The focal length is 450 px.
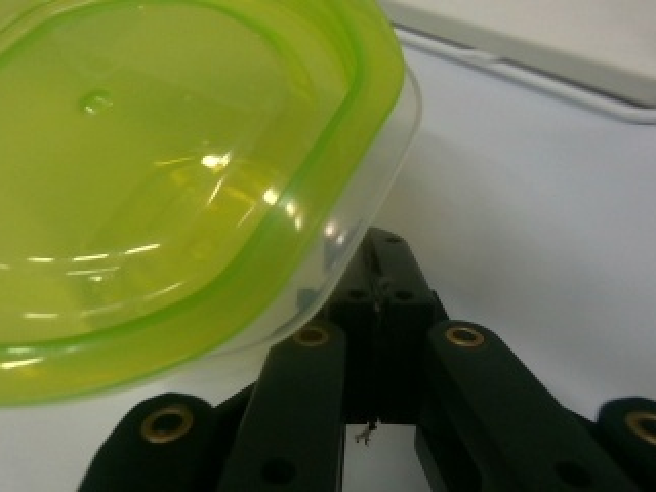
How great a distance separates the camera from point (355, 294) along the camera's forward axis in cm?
8.3

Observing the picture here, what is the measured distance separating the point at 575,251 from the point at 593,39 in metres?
0.071

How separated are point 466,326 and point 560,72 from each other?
4.38 inches

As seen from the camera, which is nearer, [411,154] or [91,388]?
[91,388]

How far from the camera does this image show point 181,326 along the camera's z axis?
0.318 feet

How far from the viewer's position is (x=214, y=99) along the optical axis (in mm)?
156

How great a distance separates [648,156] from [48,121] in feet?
0.662

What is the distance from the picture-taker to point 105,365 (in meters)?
0.095

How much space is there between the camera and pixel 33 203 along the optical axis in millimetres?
132

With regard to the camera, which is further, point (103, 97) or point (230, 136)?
point (103, 97)

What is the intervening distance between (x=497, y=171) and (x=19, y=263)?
0.139 meters

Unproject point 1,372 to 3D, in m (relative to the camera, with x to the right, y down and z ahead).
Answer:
(-0.072, 0.028, 0.096)

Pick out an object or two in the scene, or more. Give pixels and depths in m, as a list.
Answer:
- tub [119,175]: 0.136 m

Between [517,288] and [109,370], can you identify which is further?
[517,288]

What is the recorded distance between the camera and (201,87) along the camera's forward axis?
0.161 meters

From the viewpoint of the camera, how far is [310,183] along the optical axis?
0.121 meters

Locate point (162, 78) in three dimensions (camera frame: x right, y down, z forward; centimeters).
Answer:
(-6.2, -6.3, 16.6)

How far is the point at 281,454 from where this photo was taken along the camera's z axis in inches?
1.97
